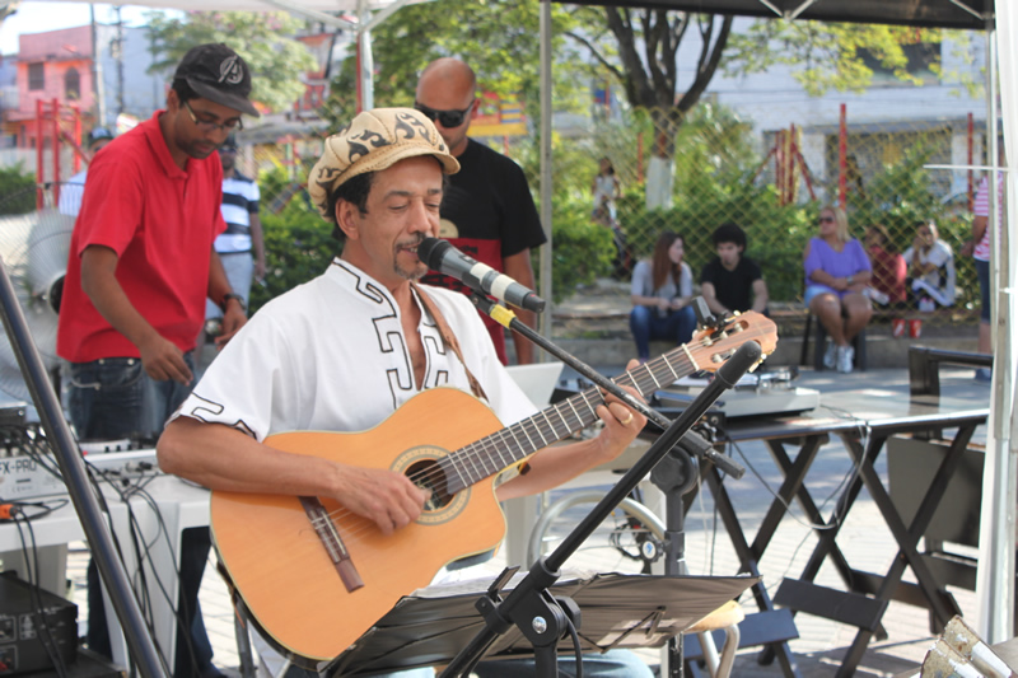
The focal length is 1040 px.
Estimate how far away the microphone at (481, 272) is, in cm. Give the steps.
Edges: (419, 245), (544, 308)
Actual span across the view ≈ 27.3 cm
Span in pixels = √((544 - 419)² + (308 - 245)²) = 140 px
Distance = focal length × actual span / span in pixels = 1040 × 27.3 / 140 = 202.8 cm
